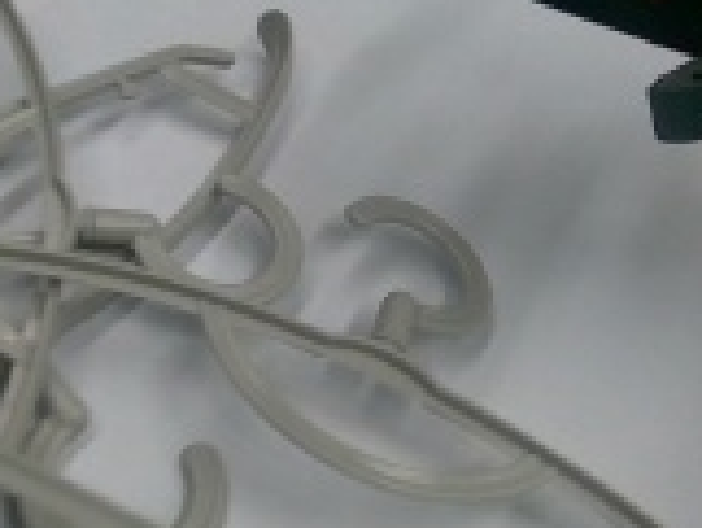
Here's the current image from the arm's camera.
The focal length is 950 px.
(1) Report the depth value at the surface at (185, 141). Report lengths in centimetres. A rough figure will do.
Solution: 42 cm
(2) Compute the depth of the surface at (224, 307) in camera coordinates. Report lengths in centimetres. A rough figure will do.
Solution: 32 cm
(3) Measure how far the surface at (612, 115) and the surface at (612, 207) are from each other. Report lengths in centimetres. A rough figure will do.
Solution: 7 cm
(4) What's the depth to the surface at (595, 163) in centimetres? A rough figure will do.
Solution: 47 cm
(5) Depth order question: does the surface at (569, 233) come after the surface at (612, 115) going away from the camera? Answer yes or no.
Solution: no
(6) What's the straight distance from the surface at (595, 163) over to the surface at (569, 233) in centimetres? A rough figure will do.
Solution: 6 cm
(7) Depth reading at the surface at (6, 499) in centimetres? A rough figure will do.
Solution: 28 cm
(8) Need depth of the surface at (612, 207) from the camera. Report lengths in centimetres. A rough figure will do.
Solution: 45 cm
